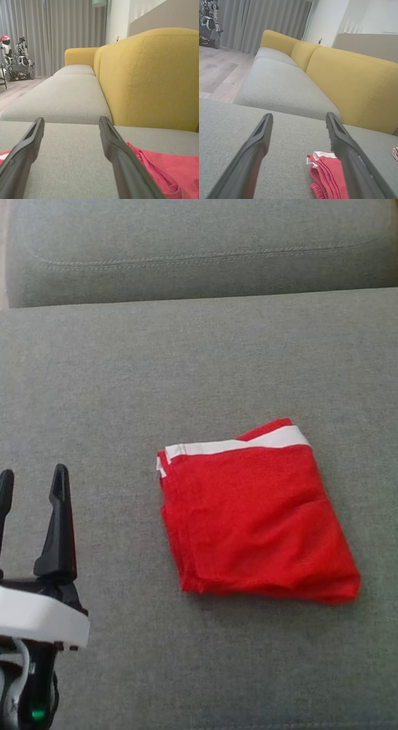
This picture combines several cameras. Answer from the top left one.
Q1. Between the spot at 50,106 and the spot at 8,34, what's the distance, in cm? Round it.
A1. 383 cm

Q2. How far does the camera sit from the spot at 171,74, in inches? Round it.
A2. 20 in

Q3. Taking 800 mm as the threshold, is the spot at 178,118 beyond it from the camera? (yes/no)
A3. No

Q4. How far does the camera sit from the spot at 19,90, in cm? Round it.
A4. 218 cm

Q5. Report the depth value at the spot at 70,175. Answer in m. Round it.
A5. 0.24 m

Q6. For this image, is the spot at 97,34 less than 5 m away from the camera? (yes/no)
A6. Yes

